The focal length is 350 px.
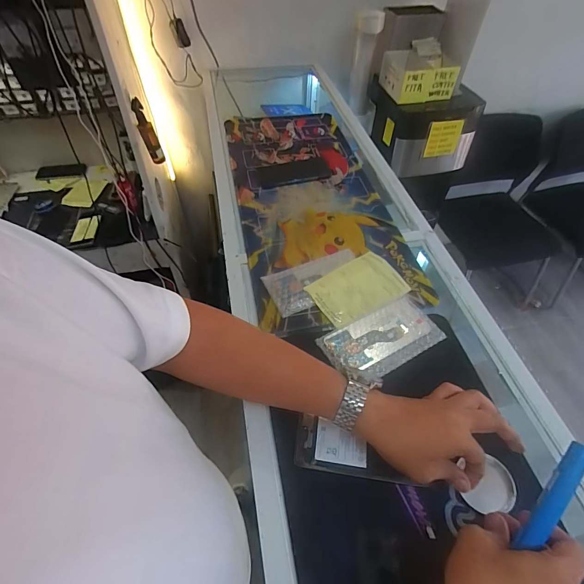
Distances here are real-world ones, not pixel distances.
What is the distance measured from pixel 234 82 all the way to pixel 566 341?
2.03 meters

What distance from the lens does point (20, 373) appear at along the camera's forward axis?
0.698ft

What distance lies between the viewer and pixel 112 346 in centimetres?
30.1

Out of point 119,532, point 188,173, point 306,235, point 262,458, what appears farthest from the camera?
point 188,173

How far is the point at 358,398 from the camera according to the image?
369 millimetres

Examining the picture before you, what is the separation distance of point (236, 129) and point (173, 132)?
0.56 metres

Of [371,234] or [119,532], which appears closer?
[119,532]

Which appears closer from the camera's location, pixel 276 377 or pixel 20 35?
pixel 276 377

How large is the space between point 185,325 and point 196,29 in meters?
1.14

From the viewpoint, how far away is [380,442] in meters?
0.36

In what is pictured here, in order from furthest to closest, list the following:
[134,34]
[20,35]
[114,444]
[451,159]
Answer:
[451,159] → [134,34] → [20,35] → [114,444]

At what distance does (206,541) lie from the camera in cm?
31.2

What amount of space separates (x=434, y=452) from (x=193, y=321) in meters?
0.28

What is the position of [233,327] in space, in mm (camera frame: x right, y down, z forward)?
(-64, 39, 387)

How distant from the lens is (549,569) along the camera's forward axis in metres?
0.27

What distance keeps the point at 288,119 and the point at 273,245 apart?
484 mm

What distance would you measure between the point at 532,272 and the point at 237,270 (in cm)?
167.7

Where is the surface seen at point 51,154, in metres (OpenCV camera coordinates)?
(-0.902, -0.518, 1.326)

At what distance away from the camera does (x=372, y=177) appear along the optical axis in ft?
2.67

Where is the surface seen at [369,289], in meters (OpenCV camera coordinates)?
(0.129, -0.004, 0.587)

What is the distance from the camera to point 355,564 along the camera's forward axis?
0.36m

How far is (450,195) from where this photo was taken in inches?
72.70

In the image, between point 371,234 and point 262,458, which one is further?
point 371,234
